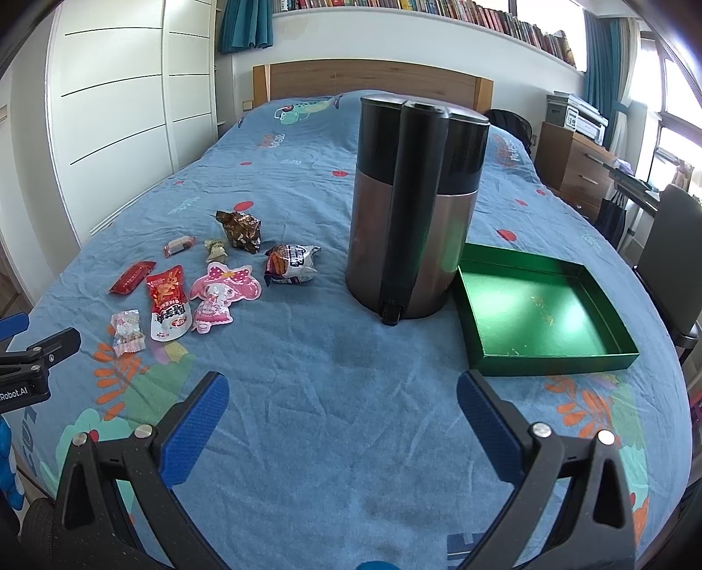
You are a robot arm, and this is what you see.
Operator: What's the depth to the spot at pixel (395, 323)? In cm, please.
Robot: About 29.4 cm from the camera.
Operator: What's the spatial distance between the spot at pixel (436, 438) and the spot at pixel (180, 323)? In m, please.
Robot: I'd say 0.305 m.
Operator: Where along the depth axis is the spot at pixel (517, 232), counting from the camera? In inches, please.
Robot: It's about 19.0 in away.
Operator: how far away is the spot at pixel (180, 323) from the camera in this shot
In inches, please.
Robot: 11.3 in, roughly.
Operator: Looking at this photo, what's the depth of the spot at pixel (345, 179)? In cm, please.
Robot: Around 63.1 cm.
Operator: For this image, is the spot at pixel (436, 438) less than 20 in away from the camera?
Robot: Yes.
